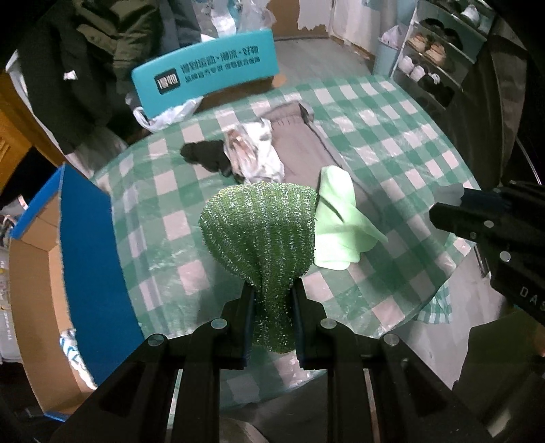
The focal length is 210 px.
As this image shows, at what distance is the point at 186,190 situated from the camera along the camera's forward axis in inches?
10.24

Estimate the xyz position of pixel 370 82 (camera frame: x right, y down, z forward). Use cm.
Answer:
(21.4, -31.9, 33.1)

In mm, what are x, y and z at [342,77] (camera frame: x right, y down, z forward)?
(145, -309, 324)

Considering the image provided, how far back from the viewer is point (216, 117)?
0.294 m

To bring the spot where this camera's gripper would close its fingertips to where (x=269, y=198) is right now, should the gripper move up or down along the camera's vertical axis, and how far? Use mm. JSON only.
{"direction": "up", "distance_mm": 54}

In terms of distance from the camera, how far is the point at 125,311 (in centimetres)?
19.1

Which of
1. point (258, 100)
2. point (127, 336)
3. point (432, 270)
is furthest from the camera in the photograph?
point (258, 100)

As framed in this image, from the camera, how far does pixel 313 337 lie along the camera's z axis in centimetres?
7.6

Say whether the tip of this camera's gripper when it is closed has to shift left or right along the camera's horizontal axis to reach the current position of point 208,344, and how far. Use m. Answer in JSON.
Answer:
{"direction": "left", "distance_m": 0.023}

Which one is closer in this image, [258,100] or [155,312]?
[155,312]

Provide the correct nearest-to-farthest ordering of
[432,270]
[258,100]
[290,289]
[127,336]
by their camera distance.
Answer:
[290,289] → [127,336] → [432,270] → [258,100]

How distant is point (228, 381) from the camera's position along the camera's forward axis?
0.575 feet

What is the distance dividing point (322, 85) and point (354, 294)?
0.359 metres

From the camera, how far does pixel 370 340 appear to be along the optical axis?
0.233 feet

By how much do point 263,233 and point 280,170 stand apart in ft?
0.393

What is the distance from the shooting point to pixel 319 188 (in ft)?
0.768

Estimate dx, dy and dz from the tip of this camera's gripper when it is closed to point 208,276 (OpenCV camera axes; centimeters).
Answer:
(-7.1, 1.8, 9.4)

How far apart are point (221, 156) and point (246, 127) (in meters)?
0.062

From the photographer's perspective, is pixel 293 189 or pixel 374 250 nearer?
pixel 293 189

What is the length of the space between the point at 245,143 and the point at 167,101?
334 millimetres

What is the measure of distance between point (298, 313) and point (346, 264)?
15.9 cm

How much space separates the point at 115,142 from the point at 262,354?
0.843 m

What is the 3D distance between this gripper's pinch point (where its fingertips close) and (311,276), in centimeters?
11.0

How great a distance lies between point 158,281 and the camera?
0.211 m

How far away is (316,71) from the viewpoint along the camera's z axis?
941 millimetres

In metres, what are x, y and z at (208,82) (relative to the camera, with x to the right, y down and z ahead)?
(-0.144, -0.339, 0.380)

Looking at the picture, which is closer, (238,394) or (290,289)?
(290,289)
